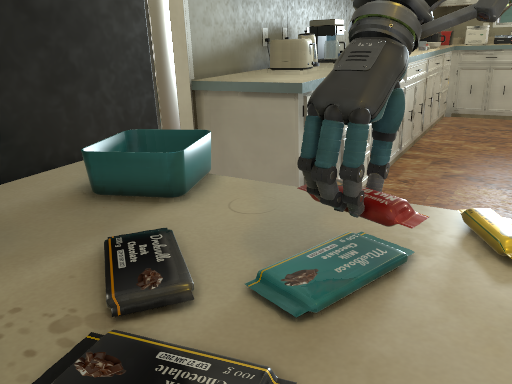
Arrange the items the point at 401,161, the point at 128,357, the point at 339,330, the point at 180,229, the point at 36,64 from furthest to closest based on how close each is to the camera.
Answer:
the point at 401,161 → the point at 36,64 → the point at 180,229 → the point at 339,330 → the point at 128,357

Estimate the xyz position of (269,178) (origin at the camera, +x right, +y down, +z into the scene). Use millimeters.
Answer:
(73, -73, 2409)

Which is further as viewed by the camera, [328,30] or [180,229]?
[328,30]

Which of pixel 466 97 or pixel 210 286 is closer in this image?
pixel 210 286

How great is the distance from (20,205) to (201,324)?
418mm

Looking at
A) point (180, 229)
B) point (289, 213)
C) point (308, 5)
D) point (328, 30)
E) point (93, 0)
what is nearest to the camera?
point (180, 229)

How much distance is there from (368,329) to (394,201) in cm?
11.3

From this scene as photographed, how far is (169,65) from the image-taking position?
3.539 ft

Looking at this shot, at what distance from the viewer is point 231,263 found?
1.483ft

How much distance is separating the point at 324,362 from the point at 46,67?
2.437 feet

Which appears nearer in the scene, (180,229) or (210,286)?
(210,286)

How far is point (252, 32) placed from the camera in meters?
2.909

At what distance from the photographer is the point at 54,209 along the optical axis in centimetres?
62.0

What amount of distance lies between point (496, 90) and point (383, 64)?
6.149 meters

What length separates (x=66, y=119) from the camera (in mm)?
859

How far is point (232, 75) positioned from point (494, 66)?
4349 millimetres

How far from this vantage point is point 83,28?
0.863 m

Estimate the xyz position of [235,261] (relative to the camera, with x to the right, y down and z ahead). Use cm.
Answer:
(-2.1, 7.1, 45.6)

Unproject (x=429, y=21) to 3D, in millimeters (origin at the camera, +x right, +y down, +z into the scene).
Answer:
(158, -156, 406)

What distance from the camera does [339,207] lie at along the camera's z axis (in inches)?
15.54

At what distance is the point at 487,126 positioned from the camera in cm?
535.2

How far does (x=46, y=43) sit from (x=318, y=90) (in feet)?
2.076

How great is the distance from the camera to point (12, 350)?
33.6 centimetres
